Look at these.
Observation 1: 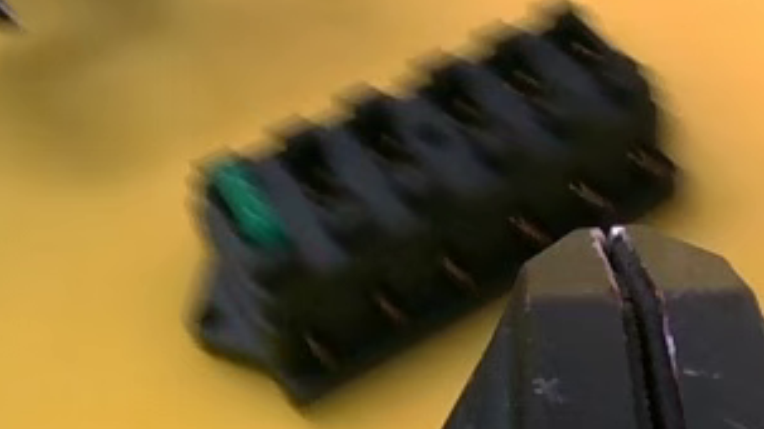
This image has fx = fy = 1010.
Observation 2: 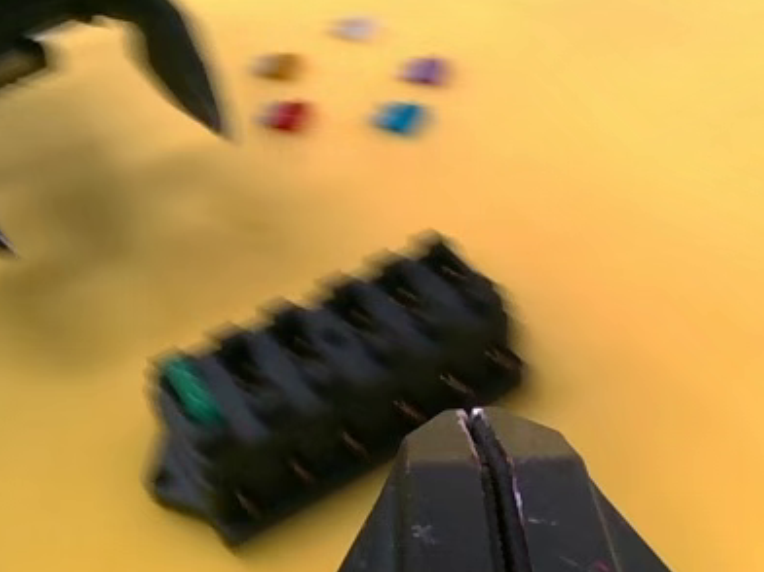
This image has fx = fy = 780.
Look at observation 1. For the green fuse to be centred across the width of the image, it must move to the right.
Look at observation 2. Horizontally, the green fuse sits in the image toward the left.
